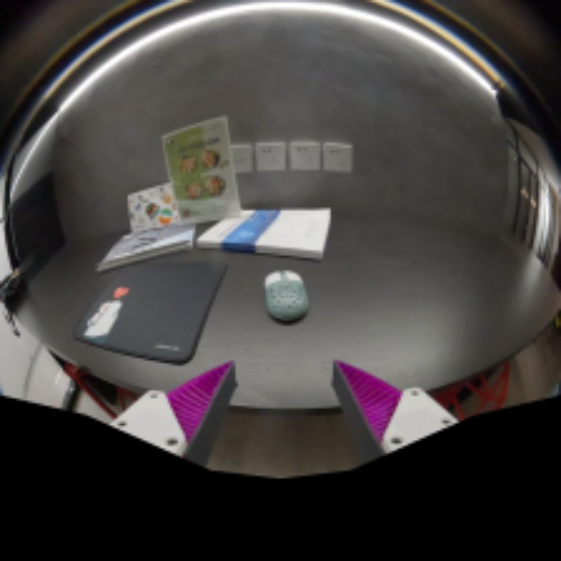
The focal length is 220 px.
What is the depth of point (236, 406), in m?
0.203
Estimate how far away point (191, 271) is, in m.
0.420
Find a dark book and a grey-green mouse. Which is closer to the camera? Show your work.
Dark book: pixel (144, 246), depth ≈ 52.3 cm
Grey-green mouse: pixel (286, 296), depth ≈ 31.0 cm
Compare the depths: 31.0 < 52.3
Closer: grey-green mouse
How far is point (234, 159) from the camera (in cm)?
59.0
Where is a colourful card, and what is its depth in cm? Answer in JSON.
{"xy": [201, 169], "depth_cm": 54.4}
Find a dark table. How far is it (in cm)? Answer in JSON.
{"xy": [376, 314], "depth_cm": 31.0}
